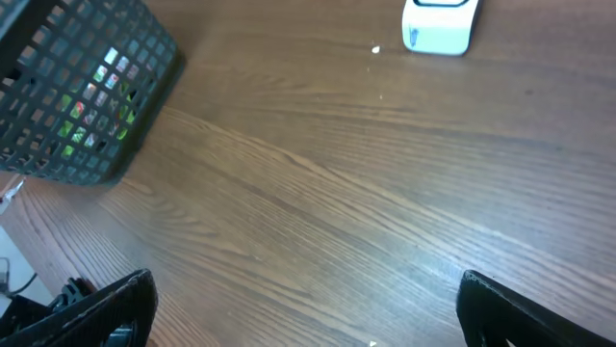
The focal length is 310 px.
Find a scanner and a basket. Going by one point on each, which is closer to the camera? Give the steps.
Scanner: pixel (438, 23), depth: about 40.6 cm
Basket: pixel (78, 87), depth: about 51.0 cm
Comparison: 40.6 < 51.0
Answer: scanner
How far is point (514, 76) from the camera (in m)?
0.393
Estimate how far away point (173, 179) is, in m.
0.574
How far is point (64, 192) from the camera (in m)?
0.707
